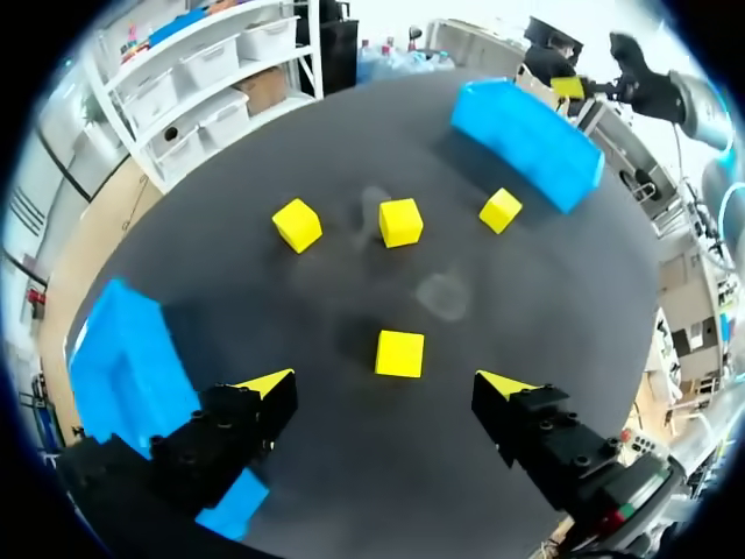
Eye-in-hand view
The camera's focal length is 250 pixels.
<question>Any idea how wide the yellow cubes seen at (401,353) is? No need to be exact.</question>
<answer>3cm</answer>
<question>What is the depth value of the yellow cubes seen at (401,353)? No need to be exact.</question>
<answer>16cm</answer>
